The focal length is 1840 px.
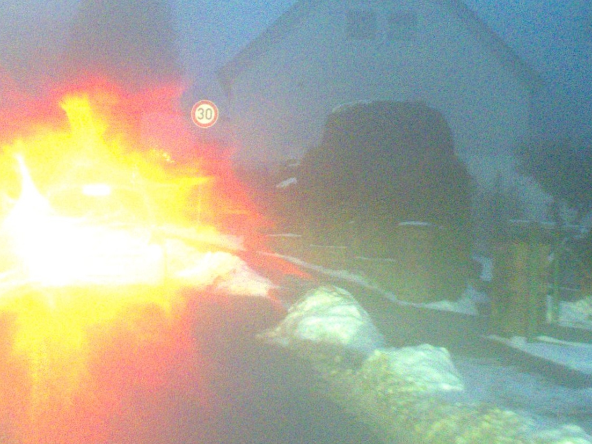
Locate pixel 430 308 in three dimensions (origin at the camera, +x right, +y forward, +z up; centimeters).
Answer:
(164, 2259, -105)

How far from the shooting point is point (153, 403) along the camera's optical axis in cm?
1252

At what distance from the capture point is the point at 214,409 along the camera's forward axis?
12495 mm

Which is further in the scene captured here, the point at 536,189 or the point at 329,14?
the point at 329,14

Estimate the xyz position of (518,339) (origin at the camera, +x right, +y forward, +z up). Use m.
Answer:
(2.17, 18.09, -1.13)

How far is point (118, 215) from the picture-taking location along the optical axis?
782 inches

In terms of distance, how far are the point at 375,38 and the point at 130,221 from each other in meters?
37.0

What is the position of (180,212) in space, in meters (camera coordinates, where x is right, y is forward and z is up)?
(-1.26, 20.09, 0.10)

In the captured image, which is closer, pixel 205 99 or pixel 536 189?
pixel 205 99

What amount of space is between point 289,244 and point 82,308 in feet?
41.0

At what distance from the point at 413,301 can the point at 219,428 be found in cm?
1153

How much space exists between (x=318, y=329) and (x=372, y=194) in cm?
1040

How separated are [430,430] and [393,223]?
13859mm

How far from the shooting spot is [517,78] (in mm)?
56039

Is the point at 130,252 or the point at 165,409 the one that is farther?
the point at 130,252

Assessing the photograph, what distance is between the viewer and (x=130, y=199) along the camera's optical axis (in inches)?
788

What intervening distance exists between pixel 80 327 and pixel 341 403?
7568 millimetres

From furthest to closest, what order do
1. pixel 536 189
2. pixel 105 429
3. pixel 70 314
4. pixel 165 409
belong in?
pixel 536 189 → pixel 70 314 → pixel 165 409 → pixel 105 429

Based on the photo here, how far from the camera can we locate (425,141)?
26556 mm

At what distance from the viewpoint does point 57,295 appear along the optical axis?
19910mm

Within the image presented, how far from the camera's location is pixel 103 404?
12.2 metres

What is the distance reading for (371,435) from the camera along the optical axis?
37.7ft

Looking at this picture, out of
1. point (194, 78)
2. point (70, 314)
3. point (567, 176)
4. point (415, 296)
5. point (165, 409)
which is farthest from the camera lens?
point (567, 176)
